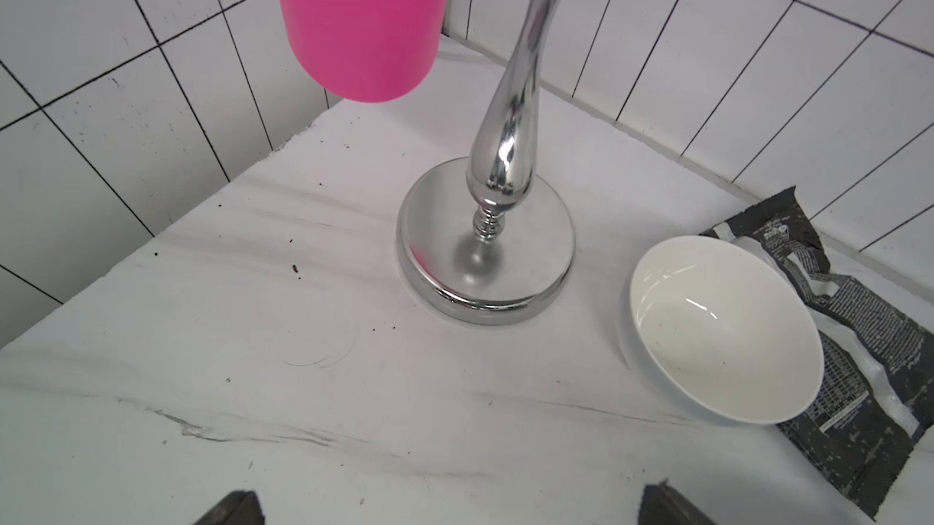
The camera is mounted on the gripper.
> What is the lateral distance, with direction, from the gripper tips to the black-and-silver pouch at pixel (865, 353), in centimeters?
31 right
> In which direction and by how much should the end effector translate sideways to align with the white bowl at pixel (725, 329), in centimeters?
21 right
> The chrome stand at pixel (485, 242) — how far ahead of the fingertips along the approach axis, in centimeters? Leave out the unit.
23
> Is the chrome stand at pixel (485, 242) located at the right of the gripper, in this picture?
yes
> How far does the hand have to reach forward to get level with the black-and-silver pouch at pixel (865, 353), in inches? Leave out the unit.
7
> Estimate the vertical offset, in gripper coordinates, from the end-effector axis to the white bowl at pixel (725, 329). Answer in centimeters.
7 down
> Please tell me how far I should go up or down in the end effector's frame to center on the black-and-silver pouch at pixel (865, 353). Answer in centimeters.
9 down
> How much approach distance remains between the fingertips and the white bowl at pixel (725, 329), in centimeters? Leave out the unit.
18
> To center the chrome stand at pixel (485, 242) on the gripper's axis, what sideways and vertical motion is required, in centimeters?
4 right and 3 down
